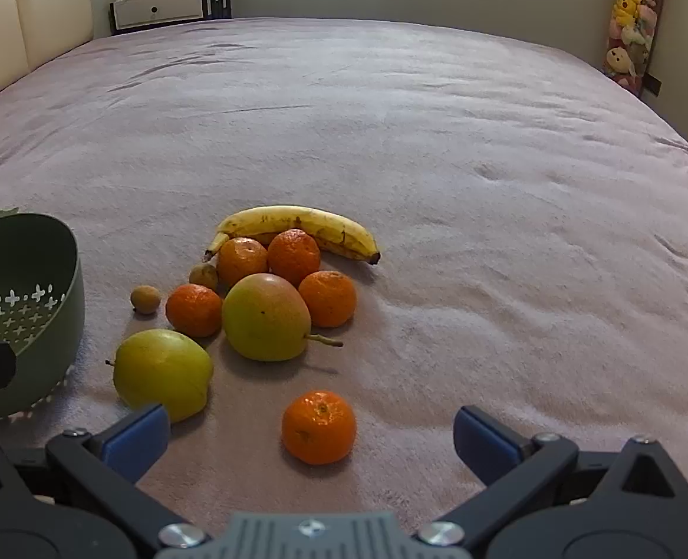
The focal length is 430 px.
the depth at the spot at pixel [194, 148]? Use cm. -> 58.5 centimetres.
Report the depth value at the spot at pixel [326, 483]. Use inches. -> 9.9 inches.
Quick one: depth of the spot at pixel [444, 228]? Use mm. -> 446 millimetres.
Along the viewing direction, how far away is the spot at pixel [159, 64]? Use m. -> 0.968 metres.
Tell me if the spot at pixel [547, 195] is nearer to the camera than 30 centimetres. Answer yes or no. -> No.
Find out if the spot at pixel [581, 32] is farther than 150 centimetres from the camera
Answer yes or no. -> Yes.
